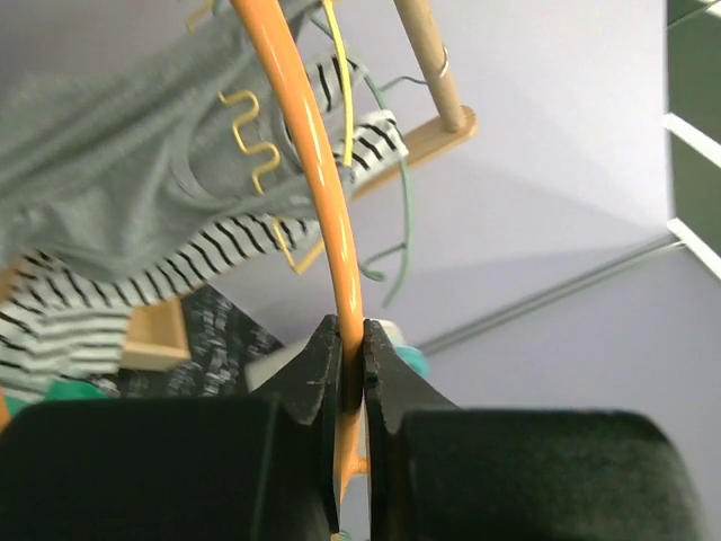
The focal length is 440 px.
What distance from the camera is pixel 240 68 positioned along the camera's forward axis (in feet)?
1.26

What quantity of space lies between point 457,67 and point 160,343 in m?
0.64

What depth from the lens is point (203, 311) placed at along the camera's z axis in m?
0.85

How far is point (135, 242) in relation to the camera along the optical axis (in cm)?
42.1

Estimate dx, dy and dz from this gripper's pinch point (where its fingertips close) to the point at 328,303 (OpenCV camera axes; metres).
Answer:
(-0.076, 0.048, 0.871)

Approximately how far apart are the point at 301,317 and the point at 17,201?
687 mm

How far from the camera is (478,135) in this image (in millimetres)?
773

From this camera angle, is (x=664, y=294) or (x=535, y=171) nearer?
(x=535, y=171)

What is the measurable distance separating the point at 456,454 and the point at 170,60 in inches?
16.97

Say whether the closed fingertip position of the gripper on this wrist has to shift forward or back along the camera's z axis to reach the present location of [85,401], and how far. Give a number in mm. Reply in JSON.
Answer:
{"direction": "back", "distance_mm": 116}

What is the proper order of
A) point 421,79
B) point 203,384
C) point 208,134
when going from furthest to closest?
point 203,384 → point 421,79 → point 208,134

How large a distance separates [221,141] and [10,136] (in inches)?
6.98

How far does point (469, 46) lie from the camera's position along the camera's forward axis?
0.66m

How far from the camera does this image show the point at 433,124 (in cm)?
58.3

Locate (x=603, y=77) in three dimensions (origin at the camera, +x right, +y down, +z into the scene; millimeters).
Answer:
(405, -331, 729)

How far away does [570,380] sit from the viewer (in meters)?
0.96

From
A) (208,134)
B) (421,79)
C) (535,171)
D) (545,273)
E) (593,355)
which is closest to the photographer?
(208,134)

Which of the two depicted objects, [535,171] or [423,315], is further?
[423,315]

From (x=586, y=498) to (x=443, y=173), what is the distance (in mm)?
824

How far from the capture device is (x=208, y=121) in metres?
0.41

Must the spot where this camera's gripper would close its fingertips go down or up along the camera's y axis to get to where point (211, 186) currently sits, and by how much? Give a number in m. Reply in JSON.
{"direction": "up", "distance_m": 0.105}

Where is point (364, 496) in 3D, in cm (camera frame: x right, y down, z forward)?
(0.5, 52.1, 102.7)

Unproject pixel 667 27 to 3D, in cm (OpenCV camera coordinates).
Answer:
(48.5, -39.2, 69.1)

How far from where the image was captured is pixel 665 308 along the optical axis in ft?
3.14

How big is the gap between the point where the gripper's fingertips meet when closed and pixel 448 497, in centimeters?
11.4

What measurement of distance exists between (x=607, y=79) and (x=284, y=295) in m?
0.74

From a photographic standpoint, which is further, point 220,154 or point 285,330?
point 285,330
